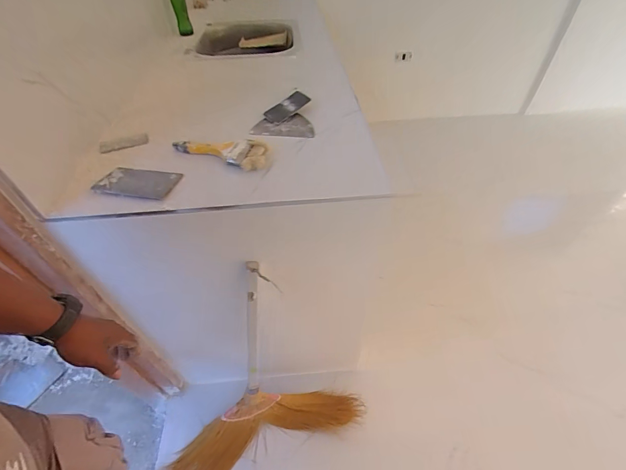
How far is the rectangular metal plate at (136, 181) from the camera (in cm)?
57.1
